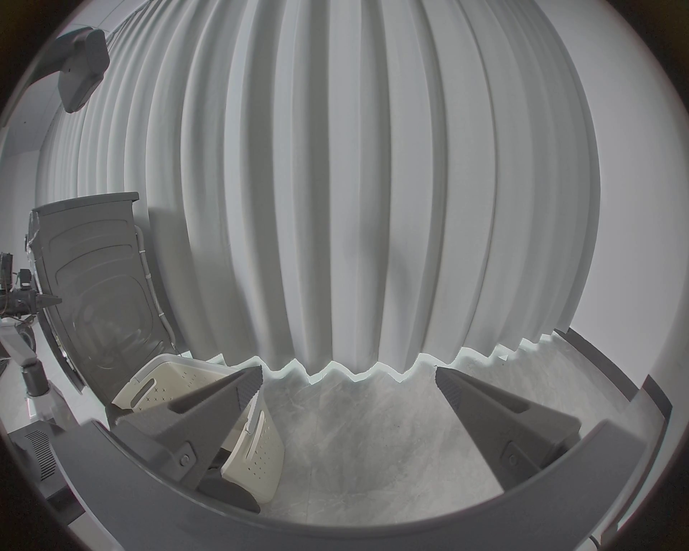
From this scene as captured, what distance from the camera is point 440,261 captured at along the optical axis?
0.669 meters

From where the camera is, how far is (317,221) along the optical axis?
0.583 meters

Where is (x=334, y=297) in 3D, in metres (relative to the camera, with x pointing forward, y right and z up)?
(0.700, -0.039, -0.084)

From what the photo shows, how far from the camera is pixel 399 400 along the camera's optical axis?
25.06 inches

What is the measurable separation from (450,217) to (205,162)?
35.82 inches

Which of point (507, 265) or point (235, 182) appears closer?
point (235, 182)

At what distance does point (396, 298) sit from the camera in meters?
0.675

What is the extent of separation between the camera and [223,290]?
67.1cm

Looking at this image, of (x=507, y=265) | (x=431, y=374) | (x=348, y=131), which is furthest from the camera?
(x=431, y=374)

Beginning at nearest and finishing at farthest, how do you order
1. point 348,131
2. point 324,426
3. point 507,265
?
point 348,131 < point 324,426 < point 507,265

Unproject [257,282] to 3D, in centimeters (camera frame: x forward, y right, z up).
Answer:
(61.8, -30.5, -2.6)

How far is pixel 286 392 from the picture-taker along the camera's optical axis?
68.2 centimetres

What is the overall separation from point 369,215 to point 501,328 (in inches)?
31.43

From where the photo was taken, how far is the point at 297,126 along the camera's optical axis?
0.449 m

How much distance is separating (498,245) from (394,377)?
0.713 meters

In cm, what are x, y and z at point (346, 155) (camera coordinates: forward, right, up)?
(51.2, 0.5, 36.7)

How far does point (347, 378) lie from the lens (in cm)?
76.2

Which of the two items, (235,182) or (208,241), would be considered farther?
(208,241)

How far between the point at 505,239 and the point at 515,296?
0.262 meters

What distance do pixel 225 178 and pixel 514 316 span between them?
4.603ft

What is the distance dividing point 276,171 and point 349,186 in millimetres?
250

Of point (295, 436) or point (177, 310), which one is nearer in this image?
point (295, 436)

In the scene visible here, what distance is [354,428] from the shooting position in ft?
1.755
